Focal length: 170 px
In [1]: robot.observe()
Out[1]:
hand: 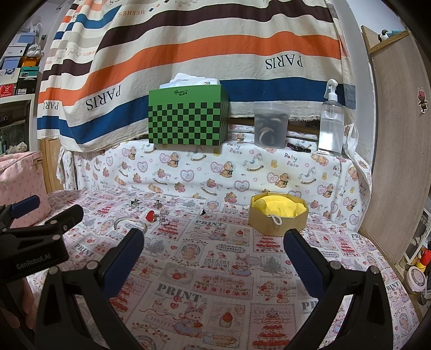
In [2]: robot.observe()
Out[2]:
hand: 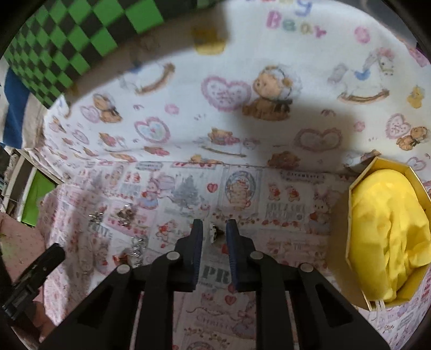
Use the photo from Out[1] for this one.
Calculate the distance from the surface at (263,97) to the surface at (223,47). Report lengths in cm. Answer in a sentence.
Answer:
Between the surface at (263,97) and the surface at (223,47), the distance is 18.4 centimetres.
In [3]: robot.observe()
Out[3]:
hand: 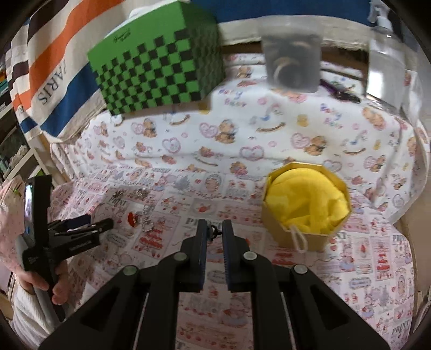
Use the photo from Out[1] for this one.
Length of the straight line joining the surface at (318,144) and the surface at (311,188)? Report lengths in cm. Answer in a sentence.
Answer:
As the crow flies, the surface at (318,144) to the surface at (311,188) is 13.2 centimetres.
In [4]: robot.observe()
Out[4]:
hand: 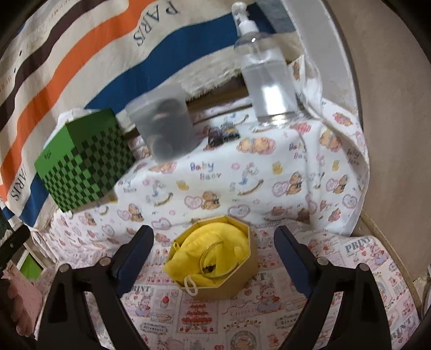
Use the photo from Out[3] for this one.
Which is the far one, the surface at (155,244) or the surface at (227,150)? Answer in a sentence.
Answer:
Looking at the surface at (155,244) and the surface at (227,150), the one further back is the surface at (227,150).
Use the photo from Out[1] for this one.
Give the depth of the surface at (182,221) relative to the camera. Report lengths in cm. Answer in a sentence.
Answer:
The scene depth at the surface at (182,221) is 30.8 centimetres.
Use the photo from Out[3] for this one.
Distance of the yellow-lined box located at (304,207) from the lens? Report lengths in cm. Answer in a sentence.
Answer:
The yellow-lined box located at (304,207) appears at a camera distance of 19.6 centimetres.
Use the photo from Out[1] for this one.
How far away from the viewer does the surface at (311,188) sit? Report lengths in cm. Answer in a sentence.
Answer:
The surface at (311,188) has a depth from the camera of 33.9 centimetres.
